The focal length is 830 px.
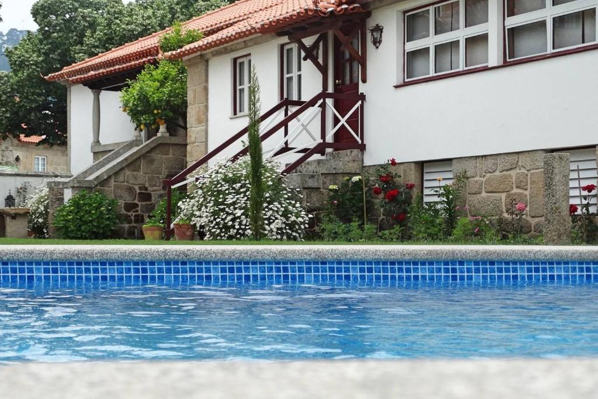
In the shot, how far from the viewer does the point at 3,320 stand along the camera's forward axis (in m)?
5.72

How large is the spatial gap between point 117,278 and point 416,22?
782 cm

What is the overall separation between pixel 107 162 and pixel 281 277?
1161 centimetres

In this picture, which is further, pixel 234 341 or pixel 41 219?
pixel 41 219

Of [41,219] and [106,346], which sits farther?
[41,219]

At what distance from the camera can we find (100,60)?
78.0ft

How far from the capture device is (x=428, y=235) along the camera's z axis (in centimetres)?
1229

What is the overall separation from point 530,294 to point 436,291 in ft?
2.70

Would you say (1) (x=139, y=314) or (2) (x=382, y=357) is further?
(1) (x=139, y=314)

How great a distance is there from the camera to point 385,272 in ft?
27.8

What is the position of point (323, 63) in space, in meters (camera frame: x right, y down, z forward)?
(0.46, -2.55, 15.61)

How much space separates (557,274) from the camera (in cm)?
845

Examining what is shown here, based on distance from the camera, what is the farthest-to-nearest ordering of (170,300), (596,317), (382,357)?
(170,300), (596,317), (382,357)

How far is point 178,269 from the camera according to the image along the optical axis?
8.56 metres

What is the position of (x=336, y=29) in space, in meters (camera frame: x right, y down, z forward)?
(0.64, -2.92, 14.26)

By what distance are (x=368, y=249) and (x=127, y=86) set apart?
53.3ft

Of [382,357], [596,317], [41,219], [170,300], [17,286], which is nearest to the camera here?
[382,357]

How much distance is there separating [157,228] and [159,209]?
1.16m

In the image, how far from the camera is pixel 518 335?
4867mm

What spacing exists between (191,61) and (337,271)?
11896 millimetres

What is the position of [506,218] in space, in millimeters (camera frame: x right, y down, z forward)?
(3040, 283, 12180)

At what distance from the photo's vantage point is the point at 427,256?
333 inches

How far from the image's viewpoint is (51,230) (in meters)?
17.8
